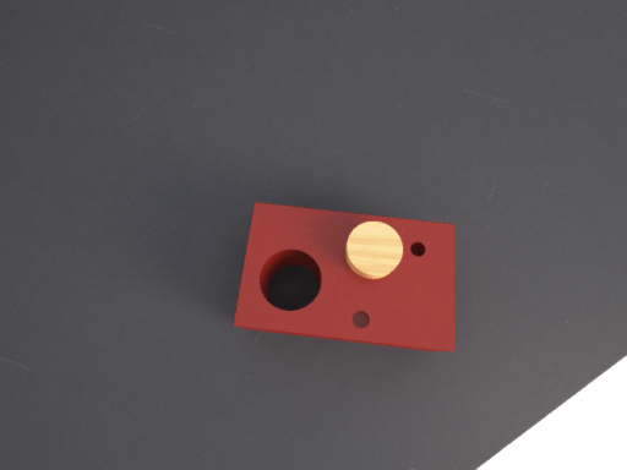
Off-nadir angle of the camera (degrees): 17
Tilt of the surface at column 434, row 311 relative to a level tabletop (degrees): 0
